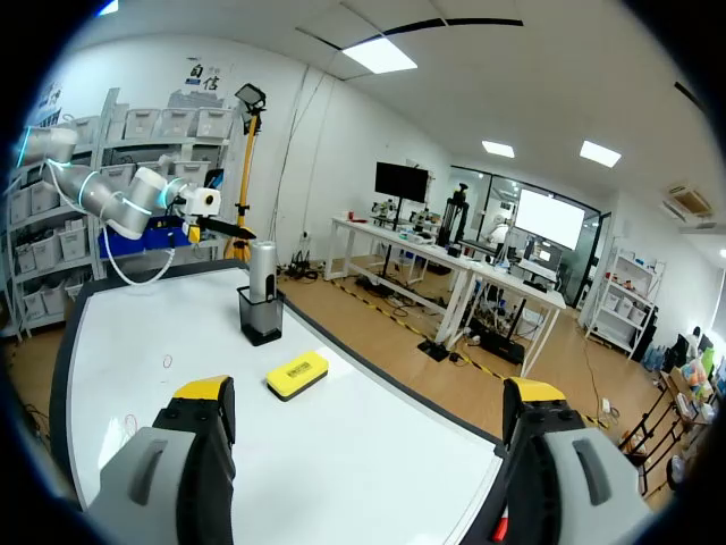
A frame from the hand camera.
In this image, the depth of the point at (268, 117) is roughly six feet.
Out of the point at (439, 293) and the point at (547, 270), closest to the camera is the point at (547, 270).
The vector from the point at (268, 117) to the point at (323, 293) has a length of seven feet.
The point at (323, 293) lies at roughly eight feet from the camera.
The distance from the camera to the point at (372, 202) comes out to twelve feet.
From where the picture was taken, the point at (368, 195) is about twelve feet away.
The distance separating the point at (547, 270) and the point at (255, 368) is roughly seven feet.
